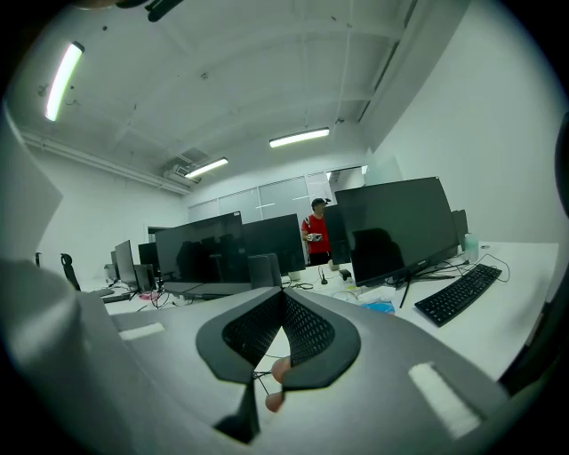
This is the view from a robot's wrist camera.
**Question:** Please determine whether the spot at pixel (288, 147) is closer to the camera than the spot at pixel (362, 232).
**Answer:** No

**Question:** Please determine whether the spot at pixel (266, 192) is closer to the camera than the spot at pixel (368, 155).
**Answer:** No

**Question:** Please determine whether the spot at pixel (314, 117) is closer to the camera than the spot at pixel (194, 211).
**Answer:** Yes

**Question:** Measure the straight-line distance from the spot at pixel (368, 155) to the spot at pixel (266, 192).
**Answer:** Approximately 7.7 feet

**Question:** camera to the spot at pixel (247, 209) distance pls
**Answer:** Approximately 10.3 feet

